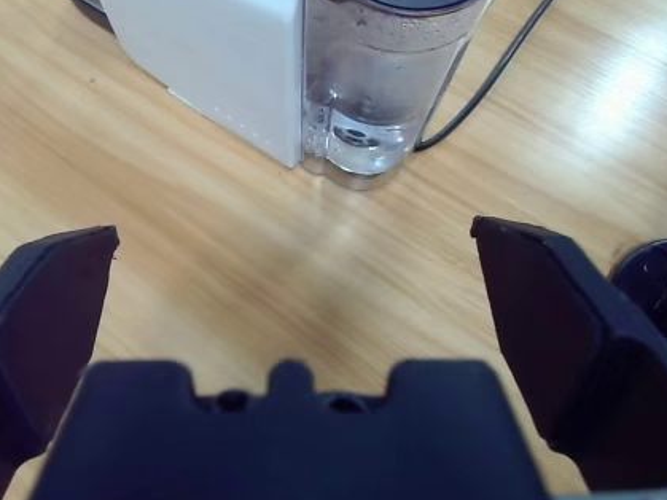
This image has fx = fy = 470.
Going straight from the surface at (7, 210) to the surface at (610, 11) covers 52 cm.
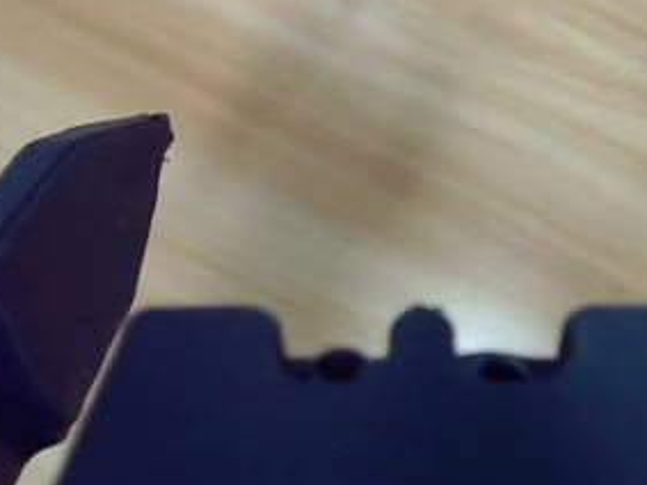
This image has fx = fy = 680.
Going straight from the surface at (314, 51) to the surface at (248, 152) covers 7 cm.
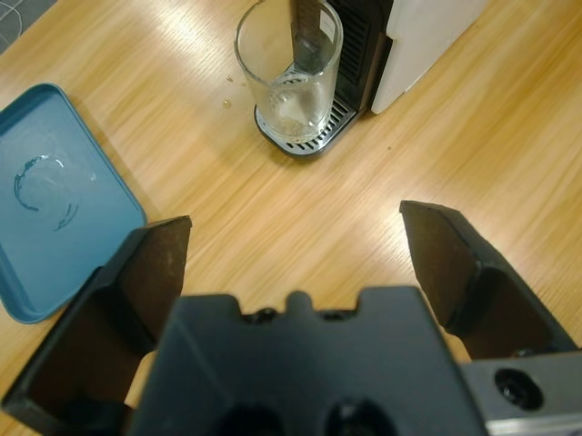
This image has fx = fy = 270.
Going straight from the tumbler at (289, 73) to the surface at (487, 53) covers 22 cm.
